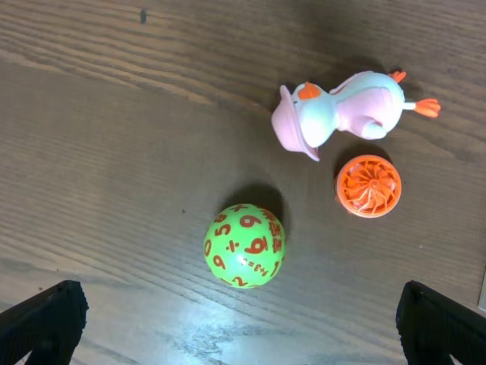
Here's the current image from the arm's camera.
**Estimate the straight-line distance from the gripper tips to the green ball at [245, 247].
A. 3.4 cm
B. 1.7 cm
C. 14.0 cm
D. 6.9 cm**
C

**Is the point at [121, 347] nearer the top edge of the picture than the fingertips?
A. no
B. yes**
A

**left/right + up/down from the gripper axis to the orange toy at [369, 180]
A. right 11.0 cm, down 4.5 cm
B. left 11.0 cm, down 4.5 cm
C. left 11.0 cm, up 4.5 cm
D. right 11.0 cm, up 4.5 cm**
A

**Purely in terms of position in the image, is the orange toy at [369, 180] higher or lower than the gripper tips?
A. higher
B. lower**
A

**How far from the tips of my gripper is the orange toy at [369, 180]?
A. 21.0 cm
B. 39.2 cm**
A

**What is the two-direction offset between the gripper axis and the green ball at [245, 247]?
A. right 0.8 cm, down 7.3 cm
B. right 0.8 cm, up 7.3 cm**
A

